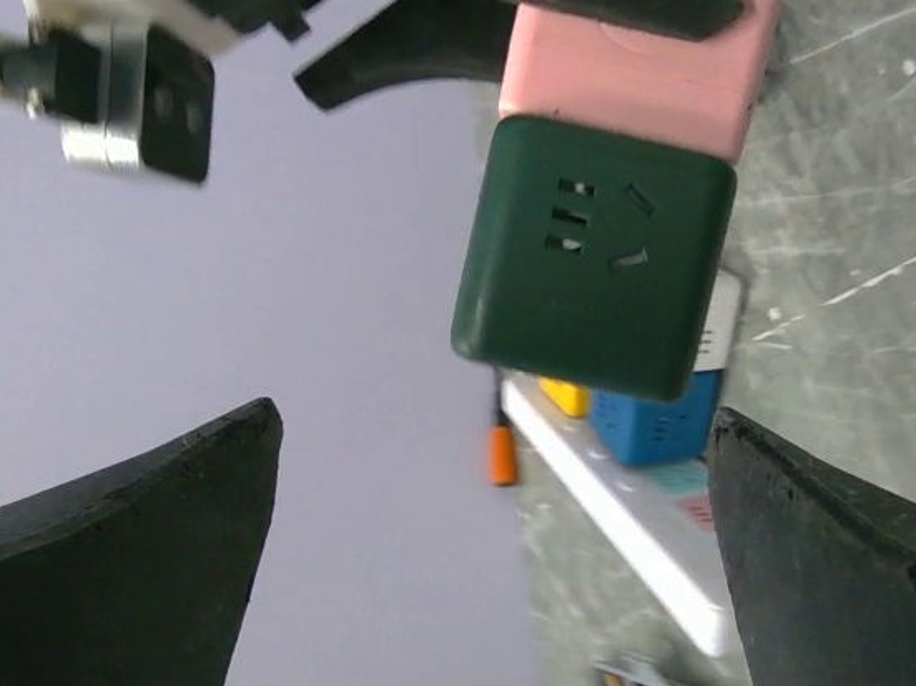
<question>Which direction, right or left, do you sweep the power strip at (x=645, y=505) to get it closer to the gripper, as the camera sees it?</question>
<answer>Left</answer>
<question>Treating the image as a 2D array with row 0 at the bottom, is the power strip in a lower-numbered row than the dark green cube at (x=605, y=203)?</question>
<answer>Yes</answer>
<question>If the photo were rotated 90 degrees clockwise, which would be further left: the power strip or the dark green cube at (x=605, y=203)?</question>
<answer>The power strip</answer>
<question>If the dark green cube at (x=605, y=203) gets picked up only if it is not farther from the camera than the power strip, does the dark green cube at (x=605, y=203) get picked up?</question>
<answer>Yes</answer>
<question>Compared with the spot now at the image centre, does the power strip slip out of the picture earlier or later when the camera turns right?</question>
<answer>Later</answer>
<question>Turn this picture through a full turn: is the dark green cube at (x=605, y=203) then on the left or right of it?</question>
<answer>Right</answer>
